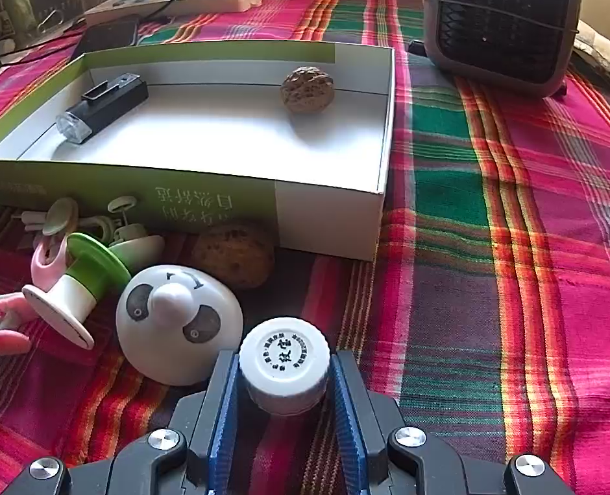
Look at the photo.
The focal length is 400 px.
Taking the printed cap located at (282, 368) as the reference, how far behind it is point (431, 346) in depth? 0.9 inches
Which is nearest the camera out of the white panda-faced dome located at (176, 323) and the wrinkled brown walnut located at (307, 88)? the white panda-faced dome
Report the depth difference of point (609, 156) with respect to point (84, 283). 3.5 inches
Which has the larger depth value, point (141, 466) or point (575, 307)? point (575, 307)
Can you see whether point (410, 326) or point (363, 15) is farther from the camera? point (363, 15)
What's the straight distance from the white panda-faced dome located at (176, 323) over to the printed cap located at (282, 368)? 1.4 inches
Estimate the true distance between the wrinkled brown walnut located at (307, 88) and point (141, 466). 8.0 inches
